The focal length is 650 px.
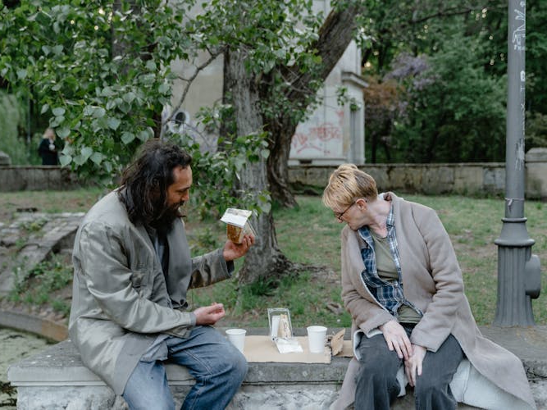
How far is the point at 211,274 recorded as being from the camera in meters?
3.63

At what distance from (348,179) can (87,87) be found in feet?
7.77

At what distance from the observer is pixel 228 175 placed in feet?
15.8

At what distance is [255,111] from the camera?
6586mm

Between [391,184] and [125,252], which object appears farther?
[391,184]

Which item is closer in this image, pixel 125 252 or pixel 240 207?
pixel 125 252

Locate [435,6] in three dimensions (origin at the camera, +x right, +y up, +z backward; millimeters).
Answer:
(3641, 4441, -14593)

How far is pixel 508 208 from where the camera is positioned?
4.35 metres

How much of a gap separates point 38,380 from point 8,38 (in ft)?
8.66

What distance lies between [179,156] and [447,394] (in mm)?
1745

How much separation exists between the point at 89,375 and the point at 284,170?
312 inches

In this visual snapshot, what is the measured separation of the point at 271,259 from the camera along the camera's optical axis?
692 centimetres

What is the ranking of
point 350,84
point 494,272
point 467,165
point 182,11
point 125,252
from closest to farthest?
point 125,252 < point 182,11 < point 494,272 < point 467,165 < point 350,84

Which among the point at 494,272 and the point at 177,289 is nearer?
the point at 177,289

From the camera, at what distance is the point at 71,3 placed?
485 cm

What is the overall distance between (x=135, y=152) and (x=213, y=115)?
0.89 meters

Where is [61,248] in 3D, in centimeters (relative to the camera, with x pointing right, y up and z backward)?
(-305, -62, -945)

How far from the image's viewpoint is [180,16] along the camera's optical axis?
16.4ft

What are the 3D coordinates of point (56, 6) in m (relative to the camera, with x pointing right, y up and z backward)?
(-1.57, 1.44, -4.75)

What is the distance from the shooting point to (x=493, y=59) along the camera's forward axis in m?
24.0

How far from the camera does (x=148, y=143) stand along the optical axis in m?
3.28

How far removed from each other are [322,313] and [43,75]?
11.0ft

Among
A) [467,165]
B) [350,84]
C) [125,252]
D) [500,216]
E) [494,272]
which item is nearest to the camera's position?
[125,252]
